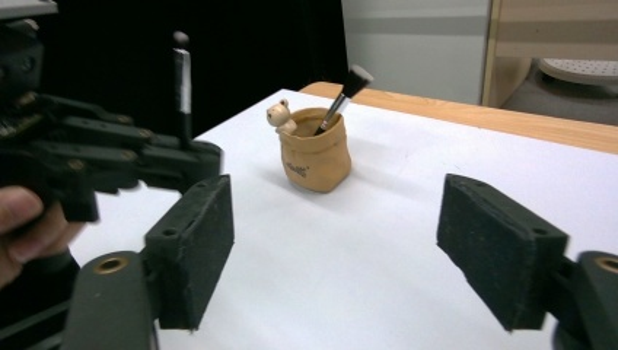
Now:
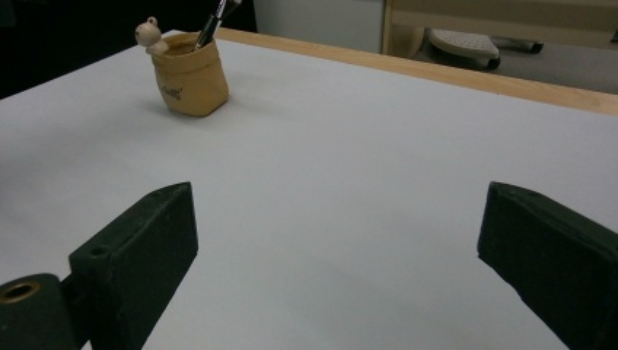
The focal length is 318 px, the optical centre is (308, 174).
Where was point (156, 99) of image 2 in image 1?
[277, 170]
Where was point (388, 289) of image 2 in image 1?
out of view
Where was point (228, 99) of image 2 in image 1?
[350, 172]
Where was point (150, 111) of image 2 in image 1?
[272, 183]
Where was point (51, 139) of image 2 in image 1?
hidden
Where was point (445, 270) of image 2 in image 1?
out of view
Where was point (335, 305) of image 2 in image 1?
out of view
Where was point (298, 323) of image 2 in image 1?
out of view
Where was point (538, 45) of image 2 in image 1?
out of view
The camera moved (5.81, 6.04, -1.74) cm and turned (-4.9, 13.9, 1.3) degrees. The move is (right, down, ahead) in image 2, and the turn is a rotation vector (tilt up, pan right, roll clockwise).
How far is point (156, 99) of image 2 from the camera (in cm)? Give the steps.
Same point in image 1: (277, 170)
Lens distortion: small
With the camera's turn undone = (277, 170) rotated by (4.9, -13.9, -1.3) degrees = (195, 143)
Shift in y = 143 - 99 = 44 px
Pixels from centre = 143 - 174 = -31 px
Depth = (focal length * move down - pixels from centre * move ahead) / shift = (318 * 6.04 - (-31) * (-1.74)) / 44 = (1920.72 - 53.94) / 44 = 1866.78 / 44 = 42.4 cm
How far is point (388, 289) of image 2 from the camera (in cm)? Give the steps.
Same point in image 1: out of view, so can't triangulate
Depth ~ 20.8 cm
